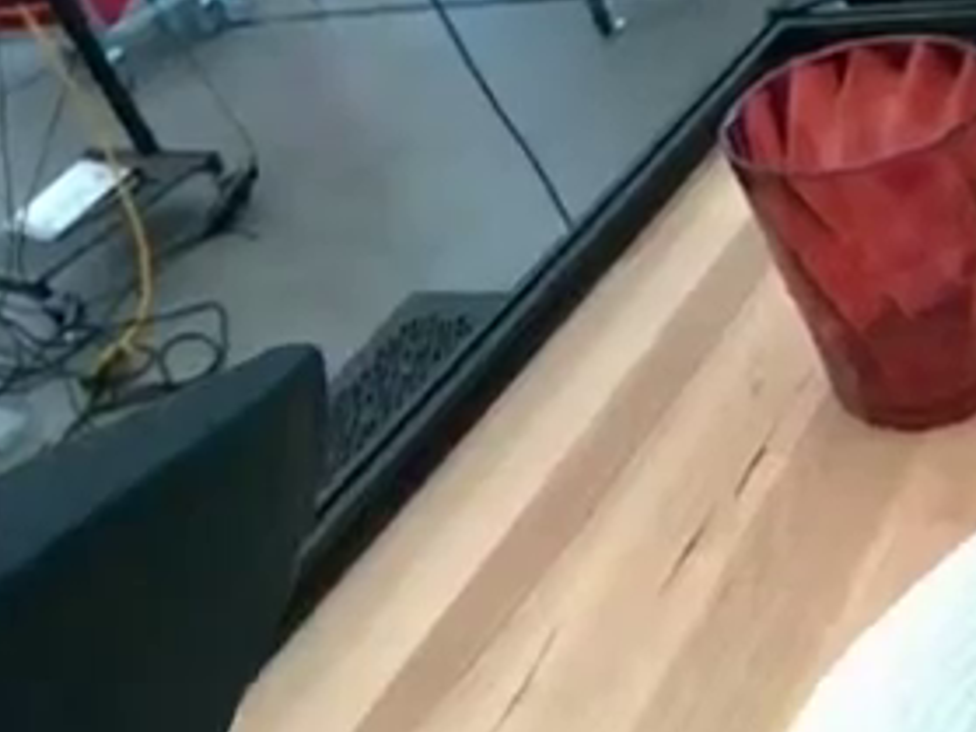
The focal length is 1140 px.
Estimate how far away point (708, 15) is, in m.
3.091
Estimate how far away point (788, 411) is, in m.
0.428
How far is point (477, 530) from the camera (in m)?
0.423
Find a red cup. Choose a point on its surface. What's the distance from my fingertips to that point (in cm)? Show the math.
Where the fingertips would meet: pixel (764, 402), depth ≈ 11.0 cm
Red cup: pixel (865, 127), depth ≈ 41.5 cm
Ahead = object depth − fingertip depth = 41.5 − 11.0 = 30.5 cm
Right of the fingertips ≈ 6.5 cm
Down from the fingertips ≈ -4.7 cm
Straight-line distance = √(ahead² + right² + down²) = √(30.5² + 6.5² + (-4.7)²) = 31.5 cm
